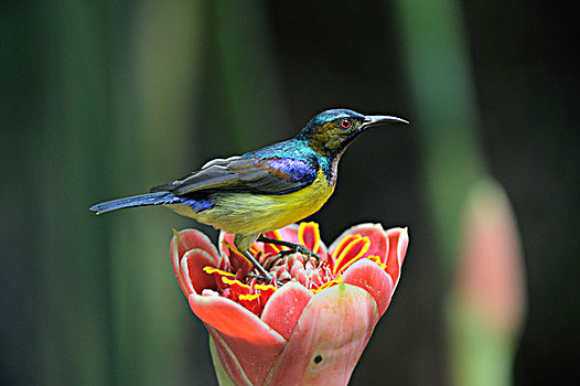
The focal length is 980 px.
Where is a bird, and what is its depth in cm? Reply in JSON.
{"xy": [262, 181], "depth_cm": 37.6}
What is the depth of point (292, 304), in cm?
34.2
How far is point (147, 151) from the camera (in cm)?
49.4
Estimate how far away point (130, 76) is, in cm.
47.9
